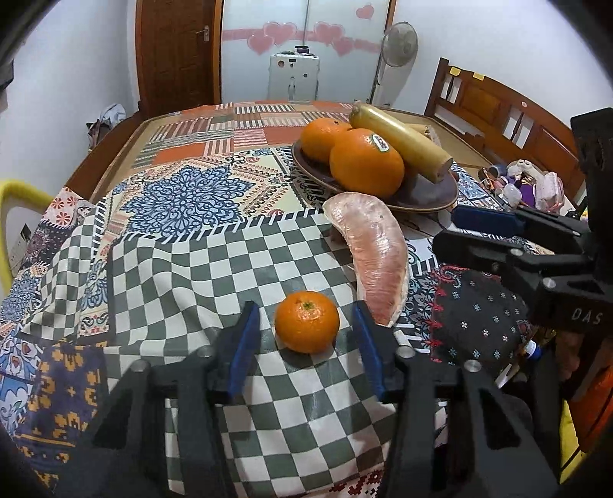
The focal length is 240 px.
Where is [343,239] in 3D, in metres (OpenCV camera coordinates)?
(0.029, -0.006, 0.186)

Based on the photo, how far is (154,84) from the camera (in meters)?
1.67

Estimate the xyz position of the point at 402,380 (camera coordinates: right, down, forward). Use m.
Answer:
(0.032, 0.045, 0.065)

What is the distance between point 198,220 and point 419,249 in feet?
0.63

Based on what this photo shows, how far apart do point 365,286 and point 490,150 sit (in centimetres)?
151.6

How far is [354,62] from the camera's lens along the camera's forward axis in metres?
1.65

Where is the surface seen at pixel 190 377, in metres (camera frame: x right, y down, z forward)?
(-0.038, 0.042, 0.061)

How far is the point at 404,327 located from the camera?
0.444 feet

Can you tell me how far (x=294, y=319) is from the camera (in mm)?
110

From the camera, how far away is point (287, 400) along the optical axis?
100mm

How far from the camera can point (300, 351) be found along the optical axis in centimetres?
11.1

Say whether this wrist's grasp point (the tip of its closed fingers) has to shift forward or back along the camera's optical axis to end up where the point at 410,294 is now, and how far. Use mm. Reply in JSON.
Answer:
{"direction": "forward", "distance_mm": 23}

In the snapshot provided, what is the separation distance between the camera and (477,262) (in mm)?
95

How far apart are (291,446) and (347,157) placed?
0.19 m

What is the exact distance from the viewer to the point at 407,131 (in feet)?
0.61

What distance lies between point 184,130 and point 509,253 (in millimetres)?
1041

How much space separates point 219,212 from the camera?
20.0 cm

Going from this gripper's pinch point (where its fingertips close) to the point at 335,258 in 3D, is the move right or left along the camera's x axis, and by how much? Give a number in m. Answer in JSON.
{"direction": "right", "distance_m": 0.021}

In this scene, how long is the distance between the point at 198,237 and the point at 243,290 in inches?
2.59

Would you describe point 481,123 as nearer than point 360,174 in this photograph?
No

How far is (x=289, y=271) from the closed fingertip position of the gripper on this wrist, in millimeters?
37

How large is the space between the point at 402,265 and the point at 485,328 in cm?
9.0

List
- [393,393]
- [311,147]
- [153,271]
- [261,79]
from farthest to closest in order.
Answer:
1. [261,79]
2. [311,147]
3. [153,271]
4. [393,393]

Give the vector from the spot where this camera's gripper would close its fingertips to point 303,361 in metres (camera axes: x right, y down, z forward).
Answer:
(-0.002, 0.028, -0.012)

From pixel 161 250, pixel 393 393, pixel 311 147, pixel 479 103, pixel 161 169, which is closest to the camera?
pixel 393 393

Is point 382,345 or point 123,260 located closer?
point 382,345

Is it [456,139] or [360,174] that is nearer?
[360,174]
